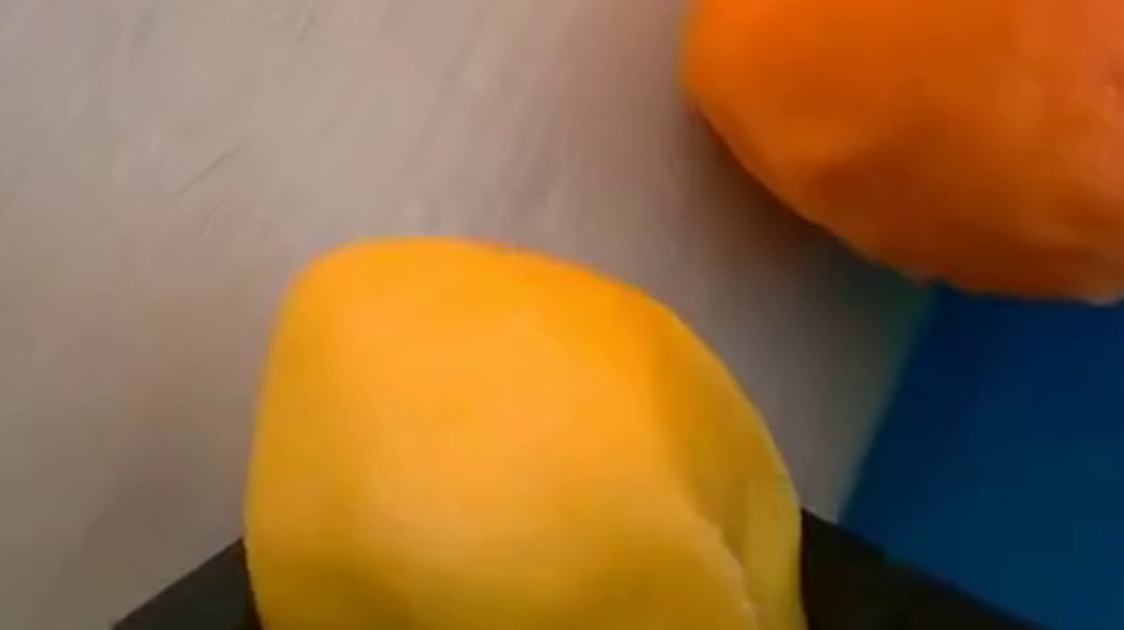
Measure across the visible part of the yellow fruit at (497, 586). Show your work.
Physical size ≈ 4.7 cm
Edges: (258, 607), (798, 560)
Size in the image = sqrt((798 - 258)^2 + (607 - 560)^2) = 542 px
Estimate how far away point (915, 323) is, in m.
0.146
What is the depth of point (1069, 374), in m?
0.118
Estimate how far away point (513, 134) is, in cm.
12.0
